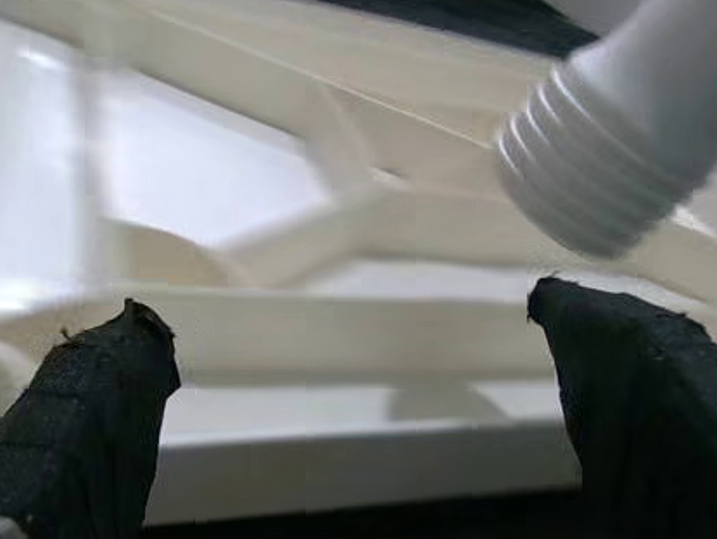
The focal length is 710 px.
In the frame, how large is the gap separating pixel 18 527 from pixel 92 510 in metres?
0.01

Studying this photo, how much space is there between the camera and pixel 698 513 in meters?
0.07

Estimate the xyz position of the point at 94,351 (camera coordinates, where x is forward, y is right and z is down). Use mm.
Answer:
(81, -31, 10)

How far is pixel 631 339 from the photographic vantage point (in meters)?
0.08

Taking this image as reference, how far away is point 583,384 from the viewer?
0.304 feet

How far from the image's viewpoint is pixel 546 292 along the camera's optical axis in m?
0.11

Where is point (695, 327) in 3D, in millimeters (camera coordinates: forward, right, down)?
(82, 38, 7)

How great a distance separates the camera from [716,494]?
66 mm

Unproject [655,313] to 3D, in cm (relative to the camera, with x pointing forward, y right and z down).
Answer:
(8.5, 3.5, 0.5)

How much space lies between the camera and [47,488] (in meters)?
0.06

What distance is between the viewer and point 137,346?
0.09m

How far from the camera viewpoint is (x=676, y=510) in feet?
0.23

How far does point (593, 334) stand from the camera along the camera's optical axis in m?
0.09
